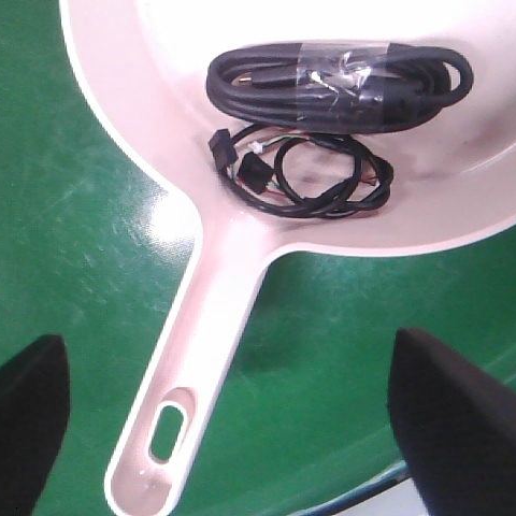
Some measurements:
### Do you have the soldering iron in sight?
no

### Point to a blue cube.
can't see any blue cube

